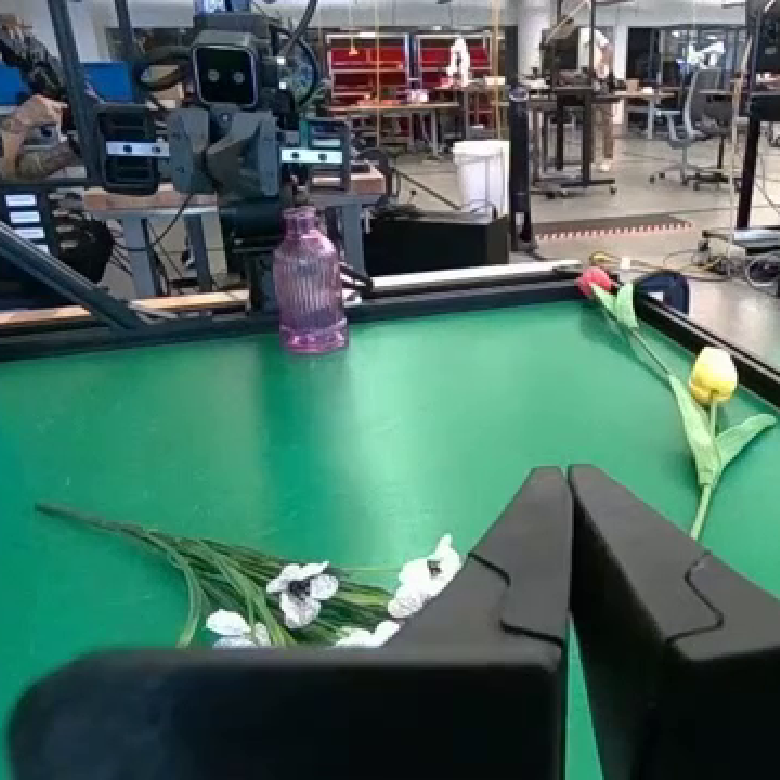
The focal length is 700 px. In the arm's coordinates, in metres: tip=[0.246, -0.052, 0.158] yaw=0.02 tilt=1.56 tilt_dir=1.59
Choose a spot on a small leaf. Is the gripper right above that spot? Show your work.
Small leaf: pixel (692, 414)
Going straight down, the gripper lands: below the image
Gap right in the image ≈ 0.126 m
Gap up in the image ≈ 0.338 m
Image right, in the arm's axes = (cos(yaw), sin(yaw)) = (cos(0.02), sin(0.02)) = (1.000, 0.020)
Image up, in the arm's axes = (-sin(yaw), cos(yaw)) = (-0.020, 1.000)
Move = gap right · image right + gap up · image up = 0.126 · (1.000, 0.020) + 0.338 · (-0.020, 1.000) = (0.119, 0.341) m
Goal = tip + move = (0.246, -0.052) + (0.119, 0.341) = (0.365, 0.289) m
Distance to move = √(0.119² + 0.341²) = 0.361 m
Lined up (within 0.02 m)? 0.361 ≥ 0.02, so no
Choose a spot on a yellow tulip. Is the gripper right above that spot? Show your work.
Yellow tulip: pixel (716, 371)
Going straight down, the gripper lands: below the image
Gap right in the image ≈ 0.156 m
Gap up in the image ≈ 0.386 m
Image right, in the arm's axes = (cos(yaw), sin(yaw)) = (cos(0.02), sin(0.02)) = (1.000, 0.020)
Image up, in the arm's axes = (-sin(yaw), cos(yaw)) = (-0.020, 1.000)
Move = gap right · image right + gap up · image up = 0.156 · (1.000, 0.020) + 0.386 · (-0.020, 1.000) = (0.148, 0.389) m
Goal = tip + move = (0.246, -0.052) + (0.148, 0.389) = (0.394, 0.337) m
Distance to move = √(0.148² + 0.389²) = 0.416 m
Lined up (within 0.02 m)? 0.416 ≥ 0.02, so no
